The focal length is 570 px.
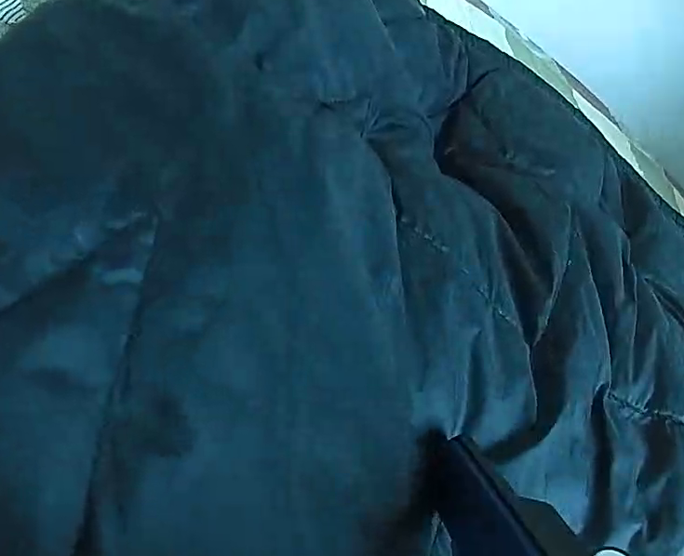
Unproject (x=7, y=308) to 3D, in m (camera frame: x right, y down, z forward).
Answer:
(-0.053, 0.005, 0.080)

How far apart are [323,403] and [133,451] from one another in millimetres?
37

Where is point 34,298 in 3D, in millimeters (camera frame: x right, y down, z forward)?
(-49, 3, 84)

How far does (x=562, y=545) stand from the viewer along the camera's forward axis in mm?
78

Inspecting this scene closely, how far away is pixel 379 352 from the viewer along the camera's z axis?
118mm

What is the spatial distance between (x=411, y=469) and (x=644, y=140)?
0.668m

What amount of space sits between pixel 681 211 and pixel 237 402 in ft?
2.030

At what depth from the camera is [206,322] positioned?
0.101 m

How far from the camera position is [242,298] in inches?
4.18

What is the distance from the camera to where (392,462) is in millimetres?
109

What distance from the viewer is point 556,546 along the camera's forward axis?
7.8 centimetres

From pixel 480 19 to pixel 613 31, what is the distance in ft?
0.679

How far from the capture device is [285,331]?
10.8 cm

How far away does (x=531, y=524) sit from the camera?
0.083m

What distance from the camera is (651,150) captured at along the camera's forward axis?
2.085 ft

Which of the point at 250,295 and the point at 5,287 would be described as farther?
the point at 250,295

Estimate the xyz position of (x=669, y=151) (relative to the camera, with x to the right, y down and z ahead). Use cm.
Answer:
(42.5, -15.5, 63.1)

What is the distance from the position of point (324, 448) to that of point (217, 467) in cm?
2.1

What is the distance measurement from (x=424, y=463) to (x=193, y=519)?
0.050 metres
